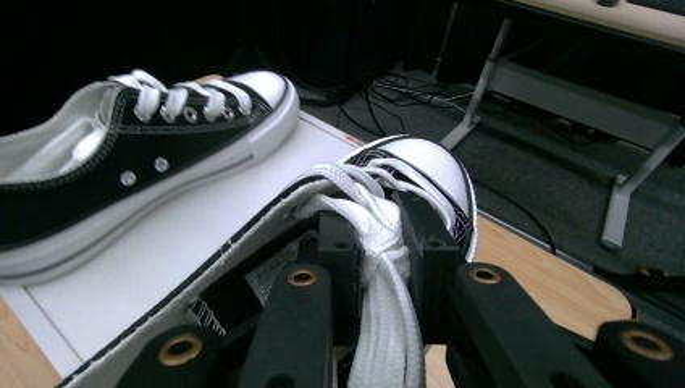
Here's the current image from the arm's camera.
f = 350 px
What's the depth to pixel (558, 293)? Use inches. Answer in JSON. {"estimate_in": 17.0}
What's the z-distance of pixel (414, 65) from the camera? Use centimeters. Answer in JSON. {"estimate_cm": 228.1}
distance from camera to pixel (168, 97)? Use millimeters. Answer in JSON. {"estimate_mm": 231}
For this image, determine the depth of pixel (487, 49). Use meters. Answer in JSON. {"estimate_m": 1.956}
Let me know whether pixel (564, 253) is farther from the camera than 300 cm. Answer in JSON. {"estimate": false}
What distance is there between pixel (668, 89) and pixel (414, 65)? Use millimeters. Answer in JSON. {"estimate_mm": 1273}
